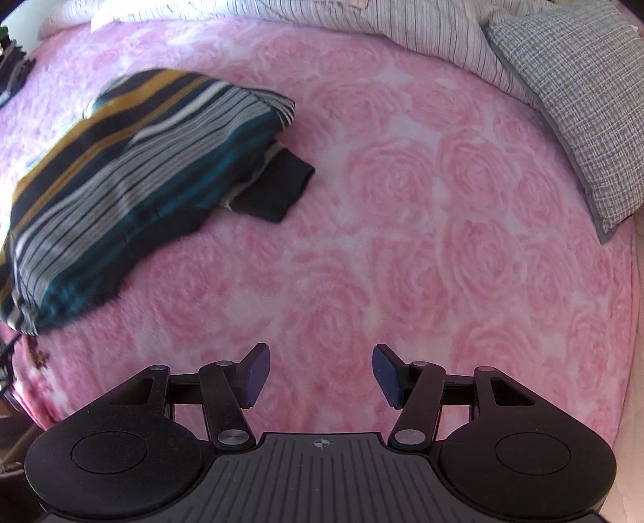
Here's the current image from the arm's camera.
Could you estimate how far the pink rose blanket at (402, 201) is from the camera (inches)? No need to be exact. Answer: 13 inches
I want to know how far pixel (541, 224) is from the camera. Use inches. No need to be exact. Answer: 13 inches
How much distance separates the camera from pixel (476, 346) (inches)? No need to be exact. Answer: 12 inches
Looking at this photo, what's the depth of pixel (210, 266) (inches)? No need to be exact. Answer: 13 inches
Which of pixel (356, 64) or pixel (269, 311) is the shorter distance from the camera? Answer: pixel (269, 311)
